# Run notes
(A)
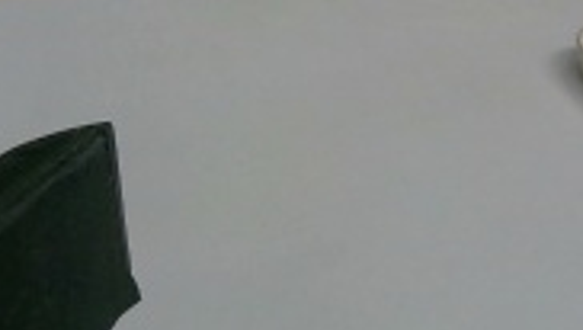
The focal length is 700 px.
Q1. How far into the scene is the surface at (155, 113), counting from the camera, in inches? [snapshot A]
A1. 13

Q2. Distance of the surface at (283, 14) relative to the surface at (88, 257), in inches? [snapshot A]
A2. 13

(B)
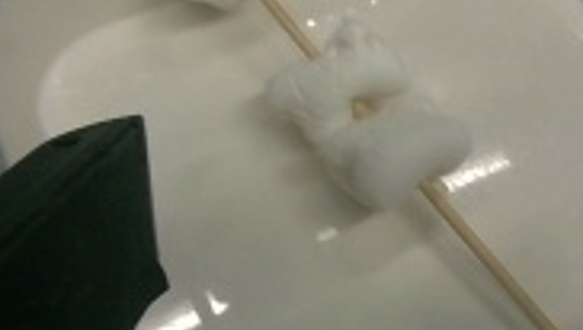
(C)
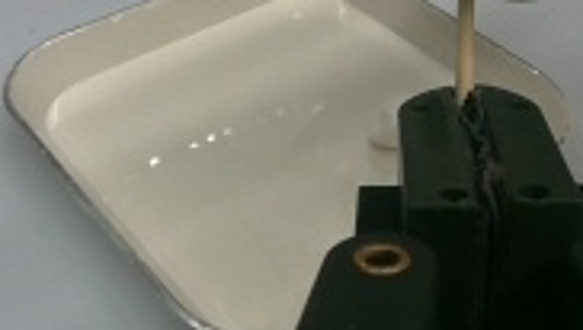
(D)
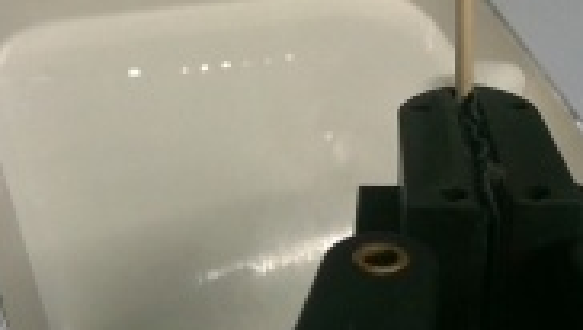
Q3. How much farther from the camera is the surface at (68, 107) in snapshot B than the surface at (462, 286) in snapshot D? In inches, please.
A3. 3

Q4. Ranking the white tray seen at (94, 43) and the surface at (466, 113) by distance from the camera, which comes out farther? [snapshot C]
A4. white tray seen at (94, 43)

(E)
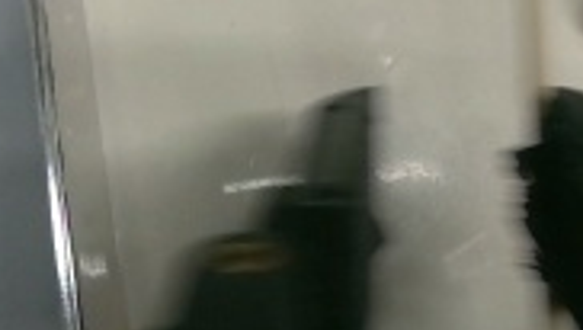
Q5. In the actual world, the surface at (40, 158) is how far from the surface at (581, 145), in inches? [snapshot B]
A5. 5

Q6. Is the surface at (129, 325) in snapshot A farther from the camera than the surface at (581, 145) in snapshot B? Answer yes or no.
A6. yes

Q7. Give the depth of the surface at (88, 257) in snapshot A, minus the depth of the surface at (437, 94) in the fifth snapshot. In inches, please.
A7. -2

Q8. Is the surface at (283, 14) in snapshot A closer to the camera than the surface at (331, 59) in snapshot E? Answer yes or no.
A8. no

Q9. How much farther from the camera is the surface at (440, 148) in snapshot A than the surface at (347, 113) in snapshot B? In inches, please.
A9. 6

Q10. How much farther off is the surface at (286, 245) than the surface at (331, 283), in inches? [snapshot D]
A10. 4

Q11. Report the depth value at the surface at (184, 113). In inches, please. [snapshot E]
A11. 5

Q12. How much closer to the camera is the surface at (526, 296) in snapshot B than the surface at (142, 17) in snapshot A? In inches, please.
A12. 10

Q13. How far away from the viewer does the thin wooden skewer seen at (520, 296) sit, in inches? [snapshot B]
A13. 5

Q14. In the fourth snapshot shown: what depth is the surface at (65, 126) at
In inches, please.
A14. 7

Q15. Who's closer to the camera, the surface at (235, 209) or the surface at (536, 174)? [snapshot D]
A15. surface at (536, 174)

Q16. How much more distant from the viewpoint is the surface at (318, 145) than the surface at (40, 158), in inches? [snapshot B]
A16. 2

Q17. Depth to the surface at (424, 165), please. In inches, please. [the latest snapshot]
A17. 5

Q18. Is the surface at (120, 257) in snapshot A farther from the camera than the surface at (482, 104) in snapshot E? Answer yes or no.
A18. no

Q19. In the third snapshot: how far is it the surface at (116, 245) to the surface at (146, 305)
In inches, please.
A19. 1

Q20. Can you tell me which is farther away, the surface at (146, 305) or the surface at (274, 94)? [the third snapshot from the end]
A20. surface at (274, 94)

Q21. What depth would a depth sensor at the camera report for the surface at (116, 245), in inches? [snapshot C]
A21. 9

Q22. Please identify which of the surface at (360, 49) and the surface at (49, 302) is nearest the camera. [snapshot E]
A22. surface at (49, 302)

